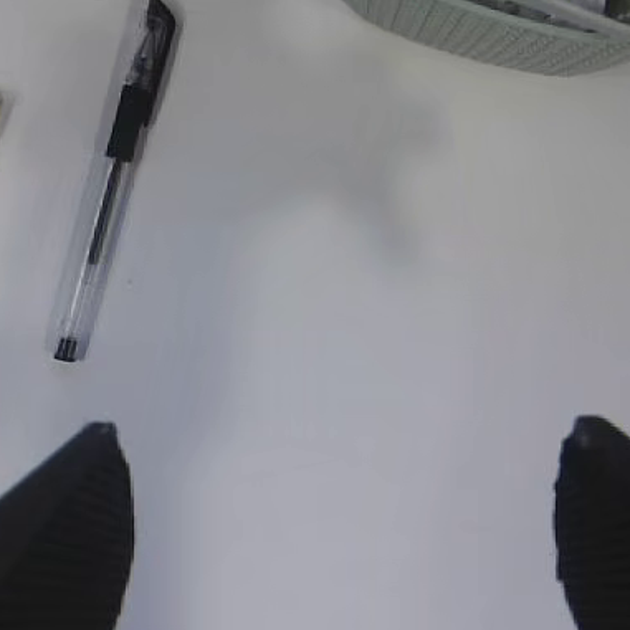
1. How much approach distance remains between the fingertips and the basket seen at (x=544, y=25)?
approx. 17.9 cm
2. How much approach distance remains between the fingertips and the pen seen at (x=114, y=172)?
approx. 21.7 cm
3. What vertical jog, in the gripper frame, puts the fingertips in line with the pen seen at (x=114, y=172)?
2.5 cm down
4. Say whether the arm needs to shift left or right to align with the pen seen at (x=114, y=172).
left
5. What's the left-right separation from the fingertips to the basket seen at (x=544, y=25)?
7.1 cm to the right
